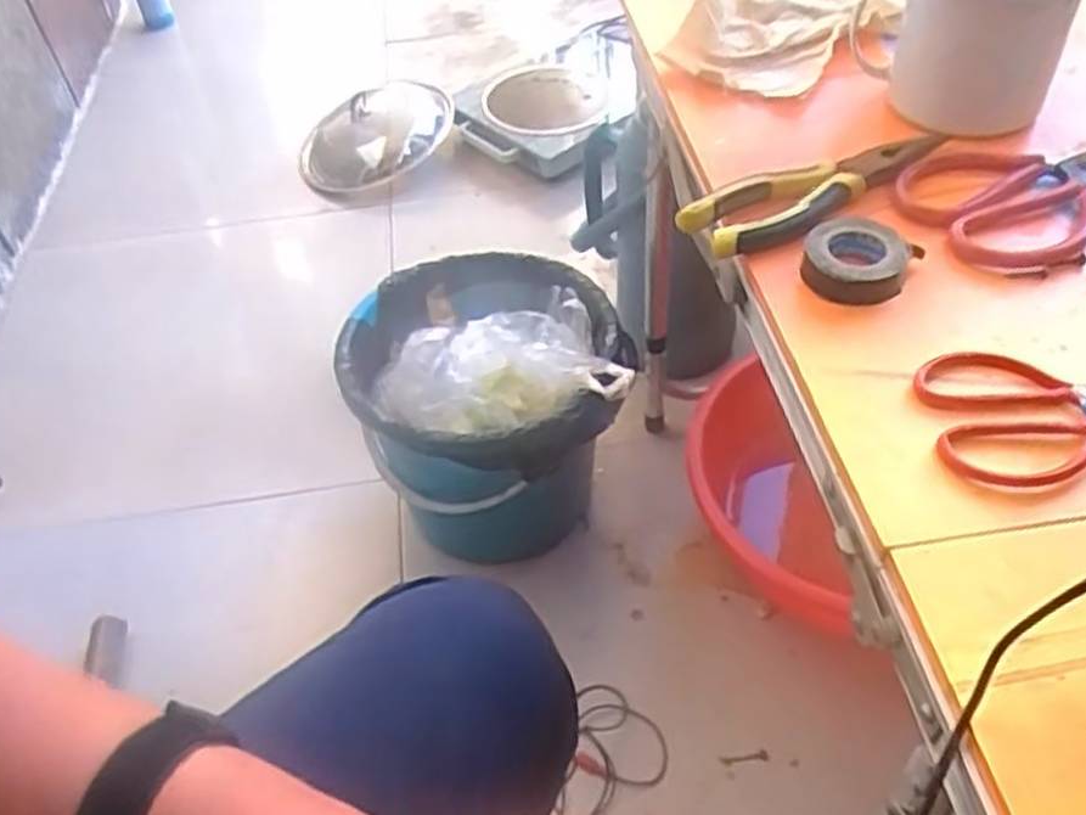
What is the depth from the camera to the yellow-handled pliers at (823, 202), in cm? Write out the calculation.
Edges: (677, 228), (947, 139)
True size across the line of sight ≈ 16.9 cm
Size in the image = √((947 − 677)² + (228 − 139)²) = 284 px
Focal length ≈ 920 px
Depth = focal length × true size ÷ size in the image = 920 × 16.9 ÷ 284 = 54.7 cm
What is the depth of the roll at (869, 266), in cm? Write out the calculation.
Edges: (801, 257), (924, 257)
True size across the line of sight ≈ 6.7 cm
Size in the image = 924 − 801 = 123 px
Depth = focal length × true size ÷ size in the image = 920 × 6.7 ÷ 123 = 50.1 cm
